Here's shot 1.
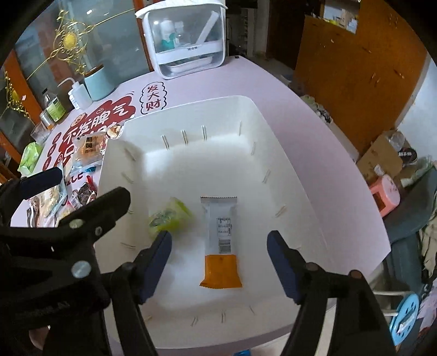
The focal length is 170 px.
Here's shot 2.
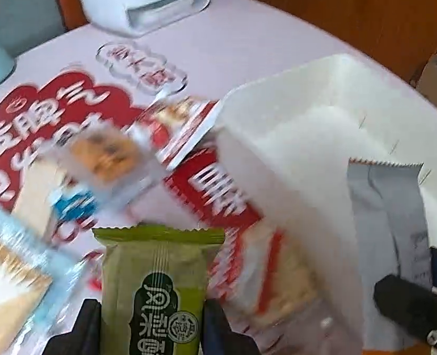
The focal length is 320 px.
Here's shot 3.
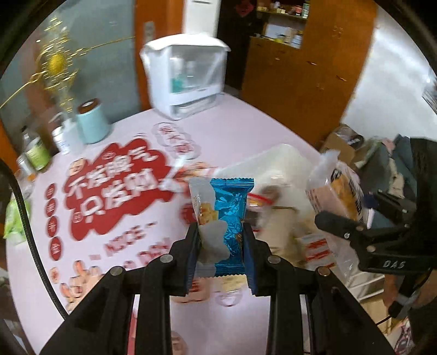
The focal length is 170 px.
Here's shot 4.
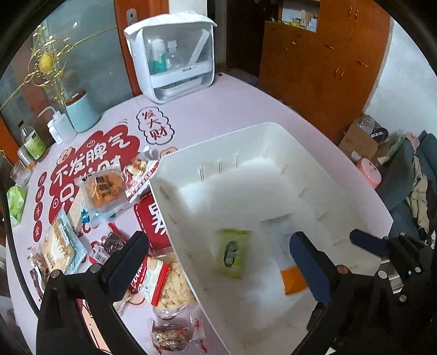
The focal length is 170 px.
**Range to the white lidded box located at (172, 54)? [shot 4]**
39.7 centimeters.

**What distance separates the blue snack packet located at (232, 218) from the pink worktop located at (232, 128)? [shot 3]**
I get 51.0 centimeters.

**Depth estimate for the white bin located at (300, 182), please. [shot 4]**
About 29.2 centimeters.

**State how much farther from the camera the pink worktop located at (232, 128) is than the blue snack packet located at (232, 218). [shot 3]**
45.7 centimeters farther.

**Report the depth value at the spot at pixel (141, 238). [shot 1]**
Close to 23.6 centimeters.

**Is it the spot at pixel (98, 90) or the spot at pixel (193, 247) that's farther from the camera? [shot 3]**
The spot at pixel (98, 90) is further.

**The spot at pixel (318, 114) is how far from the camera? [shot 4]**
Depth: 149.5 centimeters.

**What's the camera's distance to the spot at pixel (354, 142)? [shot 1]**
The camera is 126.0 centimeters from the spot at pixel (354, 142).

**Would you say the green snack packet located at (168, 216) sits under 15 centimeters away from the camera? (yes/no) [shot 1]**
No.

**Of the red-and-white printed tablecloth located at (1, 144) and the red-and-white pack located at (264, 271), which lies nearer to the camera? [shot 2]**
The red-and-white pack sits closer.

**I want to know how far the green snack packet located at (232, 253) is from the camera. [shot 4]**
Roughly 24.8 centimeters from the viewpoint.

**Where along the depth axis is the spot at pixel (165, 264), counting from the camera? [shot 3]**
The spot at pixel (165, 264) sits about 7.5 centimeters away.

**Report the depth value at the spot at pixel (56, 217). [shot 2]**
Maybe 31.5 centimeters.

